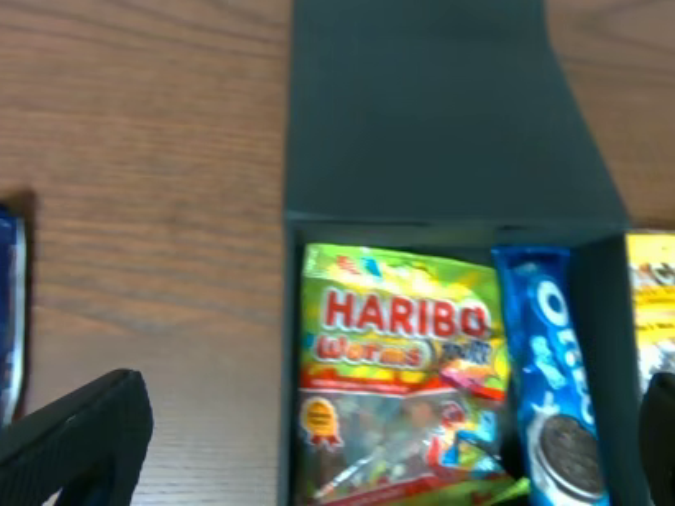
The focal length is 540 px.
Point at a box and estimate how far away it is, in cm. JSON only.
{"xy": [445, 166], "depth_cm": 31.7}
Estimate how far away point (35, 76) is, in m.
0.350
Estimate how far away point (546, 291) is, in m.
0.334
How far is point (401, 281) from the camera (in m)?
0.345
